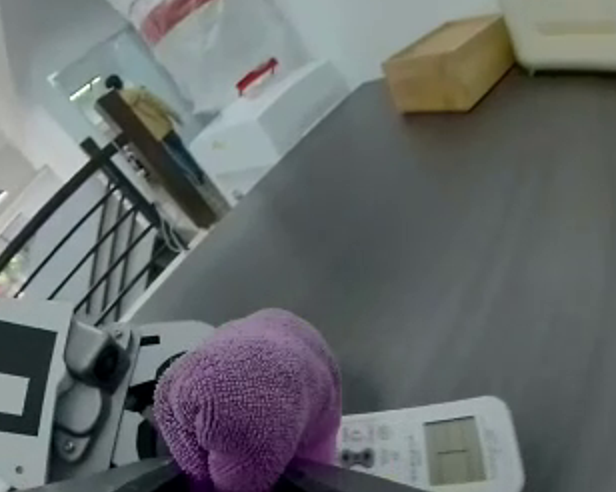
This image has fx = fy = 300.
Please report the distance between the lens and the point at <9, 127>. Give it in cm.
It's about 282.5 centimetres away.
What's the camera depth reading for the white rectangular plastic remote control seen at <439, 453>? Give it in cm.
It's about 13.3 centimetres away.
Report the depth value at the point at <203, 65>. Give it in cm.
Maybe 56.1 centimetres.
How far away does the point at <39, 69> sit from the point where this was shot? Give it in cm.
Close to 269.1 centimetres.
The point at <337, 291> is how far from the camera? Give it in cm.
Somewhere near 25.4 centimetres.
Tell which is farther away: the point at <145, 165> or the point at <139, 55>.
The point at <139, 55> is the farther one.
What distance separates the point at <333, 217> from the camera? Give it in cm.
The camera is 34.3 centimetres from the point at <333, 217>.
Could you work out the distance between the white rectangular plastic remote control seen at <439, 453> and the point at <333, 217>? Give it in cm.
Around 25.3 centimetres, point to point.
